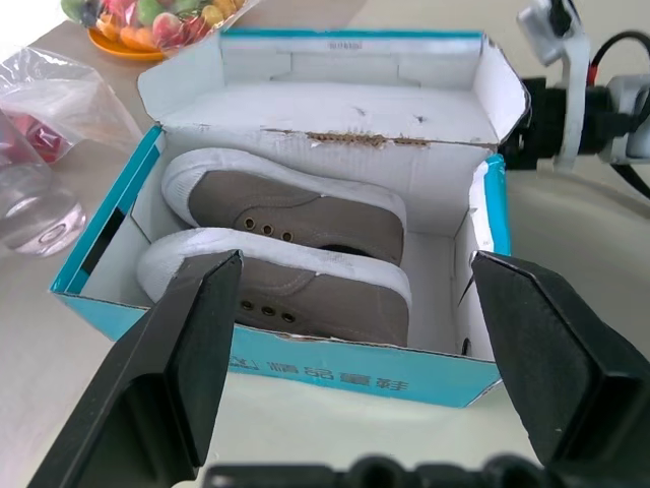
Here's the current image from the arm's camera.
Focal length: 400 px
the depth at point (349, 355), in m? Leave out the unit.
0.173

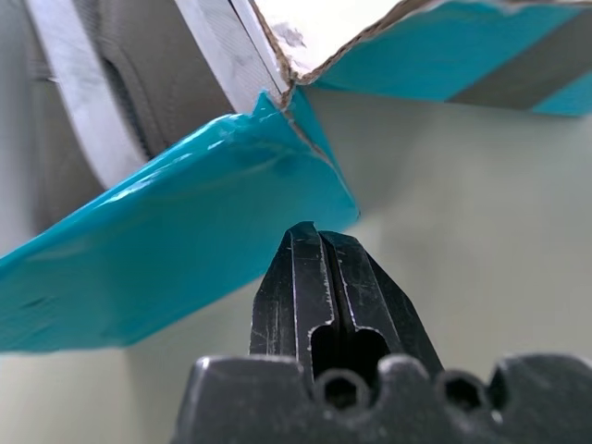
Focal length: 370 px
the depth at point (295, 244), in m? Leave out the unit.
0.075

